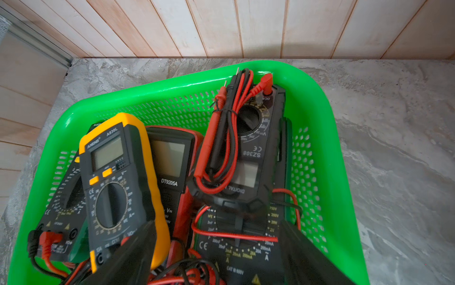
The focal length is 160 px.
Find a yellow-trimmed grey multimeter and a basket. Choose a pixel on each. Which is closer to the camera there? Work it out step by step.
Yellow-trimmed grey multimeter: at (117, 170), depth ≈ 15.0 cm
Basket: at (174, 101), depth ≈ 21.1 cm
Comparison: 15.0 < 21.1
Answer: yellow-trimmed grey multimeter
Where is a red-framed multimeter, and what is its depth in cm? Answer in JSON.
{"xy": [174, 143], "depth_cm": 18.6}
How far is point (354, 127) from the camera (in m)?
0.212
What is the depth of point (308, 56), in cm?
27.5
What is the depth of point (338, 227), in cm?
11.6
